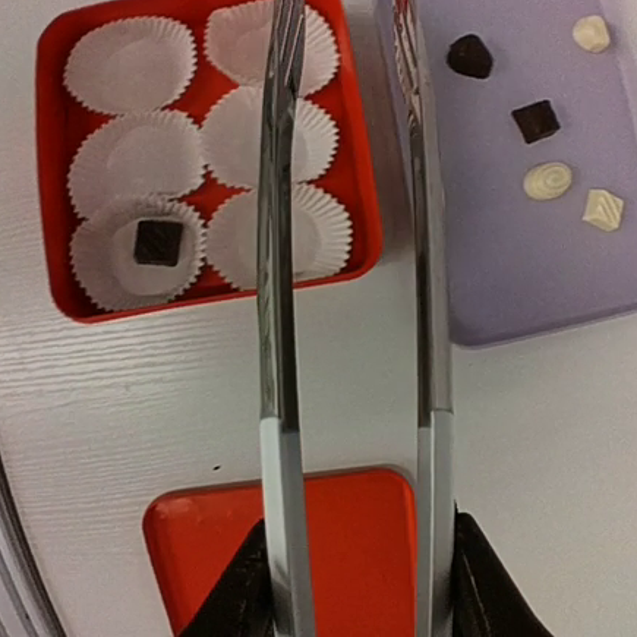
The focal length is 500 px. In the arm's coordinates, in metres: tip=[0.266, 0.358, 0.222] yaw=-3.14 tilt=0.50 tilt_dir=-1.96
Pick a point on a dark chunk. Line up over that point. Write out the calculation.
Dark chunk: pixel (469, 57)
Where the gripper would land: (287, 369)
Offset right in the image ≈ 0.122 m
Offset up in the image ≈ 0.210 m
Image right, in the arm's axes = (cos(yaw), sin(yaw)) = (cos(-3.14), sin(-3.14)) = (-1.000, -0.002)
Image up, in the arm's axes = (-sin(yaw), cos(yaw)) = (0.002, -1.000)
Move = offset right · image right + offset up · image up = 0.122 · (-1.000, -0.002) + 0.210 · (0.002, -1.000) = (-0.122, -0.210) m
New position = tip + move = (0.266, 0.358) + (-0.122, -0.210) = (0.144, 0.148) m
Distance to move = √((-0.122)² + (-0.210)²) = 0.243 m
Lined up already (within 0.02 m)? 0.243 ≥ 0.02, so no
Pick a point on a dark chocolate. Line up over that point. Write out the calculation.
Dark chocolate: pixel (538, 120)
Where the gripper would land: (287, 369)
Offset right in the image ≈ 0.174 m
Offset up in the image ≈ 0.169 m
Image right, in the arm's axes = (cos(yaw), sin(yaw)) = (cos(-3.14), sin(-3.14)) = (-1.000, -0.002)
Image up, in the arm's axes = (-sin(yaw), cos(yaw)) = (0.002, -1.000)
Move = offset right · image right + offset up · image up = 0.174 · (-1.000, -0.002) + 0.169 · (0.002, -1.000) = (-0.174, -0.169) m
New position = tip + move = (0.266, 0.358) + (-0.174, -0.169) = (0.092, 0.189) m
Distance to move = √((-0.174)² + (-0.169)²) = 0.243 m
Lined up already (within 0.02 m)? 0.243 ≥ 0.02, so no
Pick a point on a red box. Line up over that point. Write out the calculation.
Red box: pixel (66, 123)
Where the gripper would land: (287, 369)
Offset right in the image ≈ -0.147 m
Offset up in the image ≈ 0.159 m
Image right, in the arm's axes = (cos(yaw), sin(yaw)) = (cos(-3.14), sin(-3.14)) = (-1.000, -0.002)
Image up, in the arm's axes = (-sin(yaw), cos(yaw)) = (0.002, -1.000)
Move = offset right · image right + offset up · image up = -0.147 · (-1.000, -0.002) + 0.159 · (0.002, -1.000) = (0.147, -0.159) m
New position = tip + move = (0.266, 0.358) + (0.147, -0.159) = (0.413, 0.199) m
Distance to move = √(0.147² + (-0.159)²) = 0.217 m
Lined up already (within 0.02 m)? 0.217 ≥ 0.02, so no
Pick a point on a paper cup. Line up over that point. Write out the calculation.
Paper cup: pixel (133, 65)
Where the gripper would land: (287, 369)
Offset right in the image ≈ -0.103 m
Offset up in the image ≈ 0.196 m
Image right, in the arm's axes = (cos(yaw), sin(yaw)) = (cos(-3.14), sin(-3.14)) = (-1.000, -0.002)
Image up, in the arm's axes = (-sin(yaw), cos(yaw)) = (0.002, -1.000)
Move = offset right · image right + offset up · image up = -0.103 · (-1.000, -0.002) + 0.196 · (0.002, -1.000) = (0.103, -0.196) m
New position = tip + move = (0.266, 0.358) + (0.103, -0.196) = (0.369, 0.162) m
Distance to move = √(0.103² + (-0.196)²) = 0.221 m
Lined up already (within 0.02 m)? 0.221 ≥ 0.02, so no
